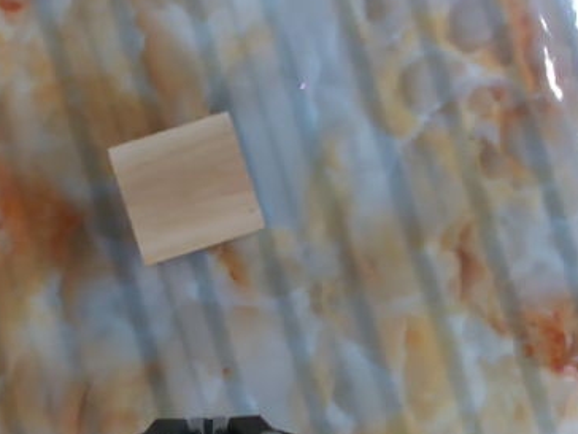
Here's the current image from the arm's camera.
Looking through the camera, the block is about 338 millimeters away.
The block is roughly 58 millimeters across.
